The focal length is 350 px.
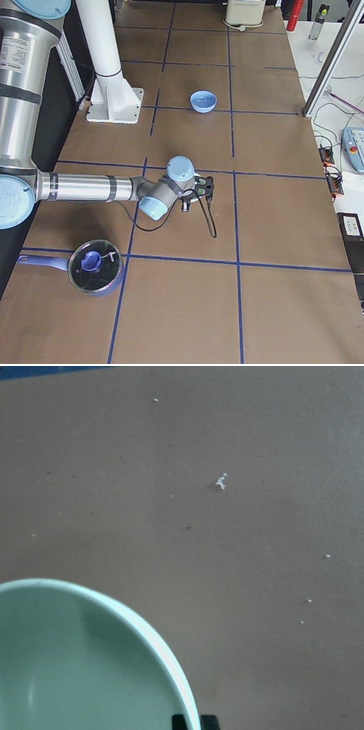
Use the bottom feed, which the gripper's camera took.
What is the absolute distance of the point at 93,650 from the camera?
18.5cm

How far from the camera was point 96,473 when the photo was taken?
0.673 ft

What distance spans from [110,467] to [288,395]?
0.105 meters

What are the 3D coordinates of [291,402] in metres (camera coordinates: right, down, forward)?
(0.058, -0.077, 0.189)

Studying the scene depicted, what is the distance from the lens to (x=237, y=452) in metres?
0.192

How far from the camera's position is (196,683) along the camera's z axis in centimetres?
18.9

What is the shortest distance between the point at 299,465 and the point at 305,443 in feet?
0.039

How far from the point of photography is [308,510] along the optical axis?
184mm

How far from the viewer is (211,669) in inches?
7.40

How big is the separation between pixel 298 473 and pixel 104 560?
0.382 feet

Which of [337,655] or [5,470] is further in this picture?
[5,470]

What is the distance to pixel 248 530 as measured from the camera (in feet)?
0.620

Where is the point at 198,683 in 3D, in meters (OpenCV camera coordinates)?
(0.009, 0.072, 0.188)

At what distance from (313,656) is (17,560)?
0.579ft

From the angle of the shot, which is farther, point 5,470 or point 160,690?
point 5,470

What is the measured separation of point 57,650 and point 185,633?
0.229ft

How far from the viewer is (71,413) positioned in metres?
0.209

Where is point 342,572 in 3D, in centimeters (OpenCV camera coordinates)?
(8.1, 1.2, 18.1)

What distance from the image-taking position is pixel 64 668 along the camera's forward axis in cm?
18.6

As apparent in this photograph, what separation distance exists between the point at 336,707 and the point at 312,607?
0.050 metres

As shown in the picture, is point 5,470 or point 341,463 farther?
point 5,470
